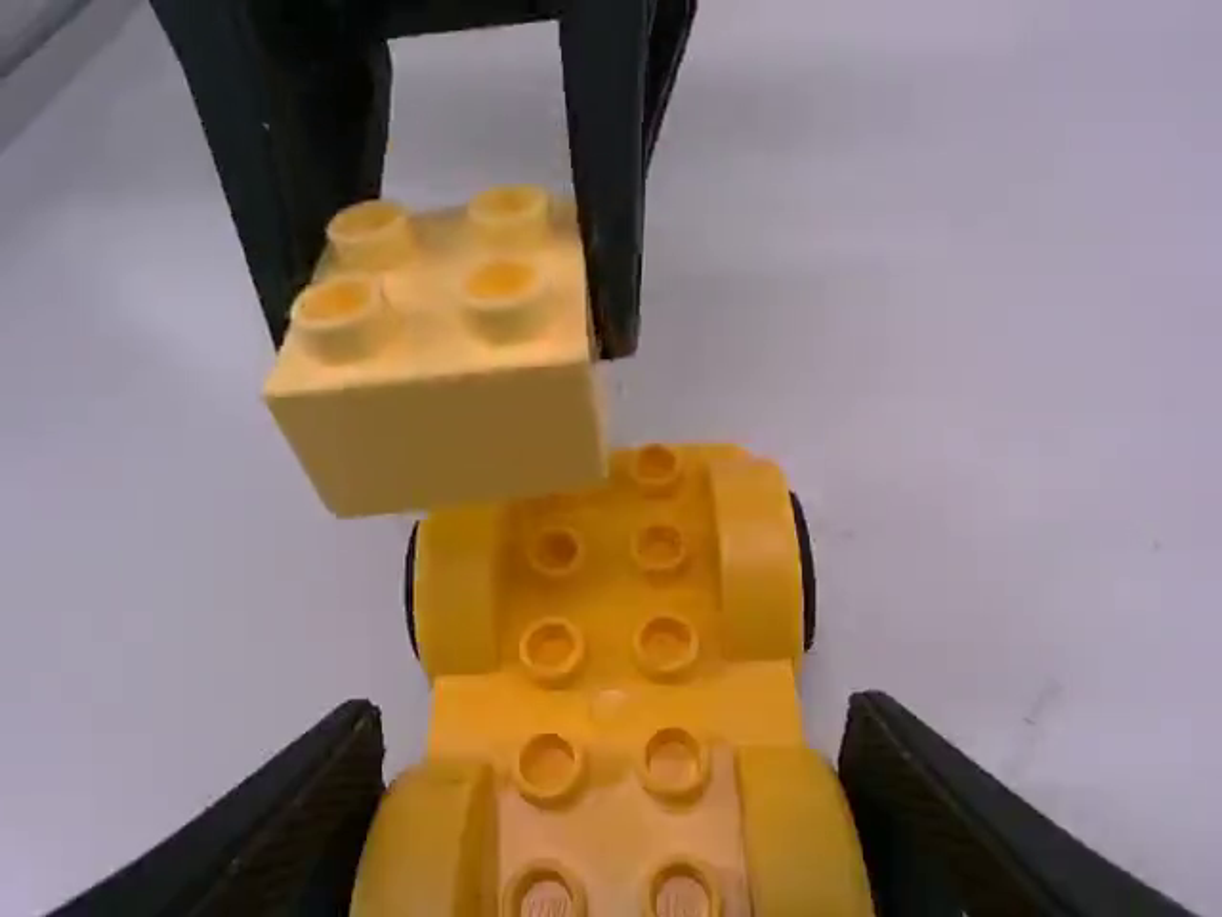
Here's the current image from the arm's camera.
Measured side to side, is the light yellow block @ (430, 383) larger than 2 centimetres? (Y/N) Y.
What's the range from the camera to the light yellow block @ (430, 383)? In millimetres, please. The light yellow block @ (430, 383) is at a depth of 72 millimetres.
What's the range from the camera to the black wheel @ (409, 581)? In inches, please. Seen from the camera, the black wheel @ (409, 581) lies at a depth of 4.4 inches.
